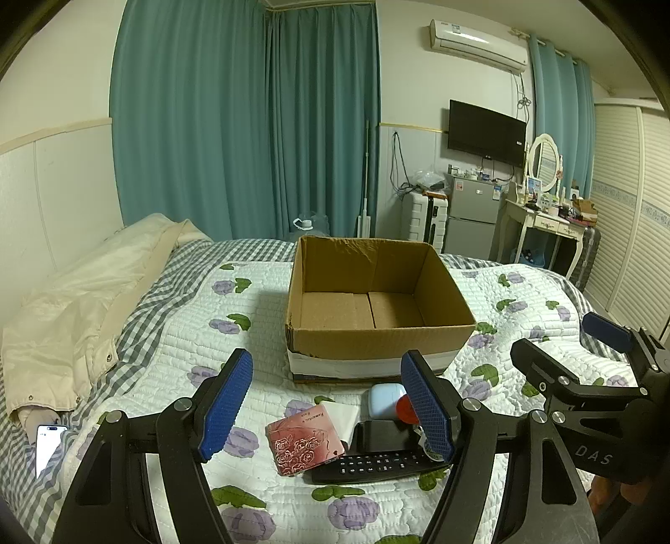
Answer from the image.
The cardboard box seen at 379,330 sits 25.1 cm from the camera.
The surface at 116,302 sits 35.6 cm from the camera.
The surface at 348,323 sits 40.4 cm from the camera.
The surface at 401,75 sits 152.2 cm from the camera.
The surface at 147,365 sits 27.2 cm from the camera.
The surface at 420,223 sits 168.5 cm from the camera.
